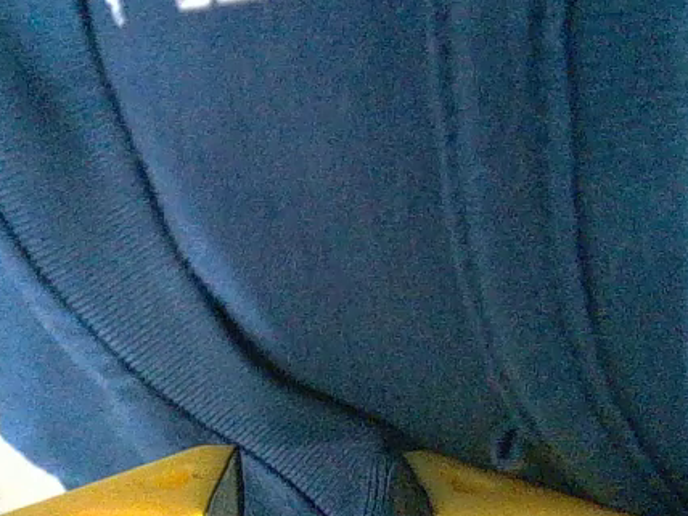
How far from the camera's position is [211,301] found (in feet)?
0.324

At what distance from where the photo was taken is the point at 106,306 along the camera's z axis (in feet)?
0.343

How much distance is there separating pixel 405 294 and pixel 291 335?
0.020 m

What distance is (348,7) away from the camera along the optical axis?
0.070 m

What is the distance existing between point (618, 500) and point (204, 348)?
61mm

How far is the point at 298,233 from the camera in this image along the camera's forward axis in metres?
0.085

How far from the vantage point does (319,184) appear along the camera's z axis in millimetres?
80

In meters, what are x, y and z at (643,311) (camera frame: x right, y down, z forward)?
(0.031, 0.006, 0.068)

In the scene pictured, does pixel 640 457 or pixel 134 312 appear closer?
pixel 640 457

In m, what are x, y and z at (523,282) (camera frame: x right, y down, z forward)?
(0.020, 0.003, 0.072)

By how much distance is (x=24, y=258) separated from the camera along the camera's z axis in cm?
10.9

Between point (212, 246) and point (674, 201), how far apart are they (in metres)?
0.060

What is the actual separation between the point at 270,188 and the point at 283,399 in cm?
3.4

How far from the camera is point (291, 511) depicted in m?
0.103

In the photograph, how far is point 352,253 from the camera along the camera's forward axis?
0.083 meters

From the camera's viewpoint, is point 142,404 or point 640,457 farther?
point 142,404

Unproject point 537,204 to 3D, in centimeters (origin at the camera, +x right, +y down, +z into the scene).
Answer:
(2.1, -0.6, 6.8)

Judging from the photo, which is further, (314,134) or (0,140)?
(0,140)

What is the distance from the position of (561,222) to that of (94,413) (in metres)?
0.098

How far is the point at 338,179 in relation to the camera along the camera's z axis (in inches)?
3.10

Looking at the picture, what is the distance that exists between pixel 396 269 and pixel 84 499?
0.152ft
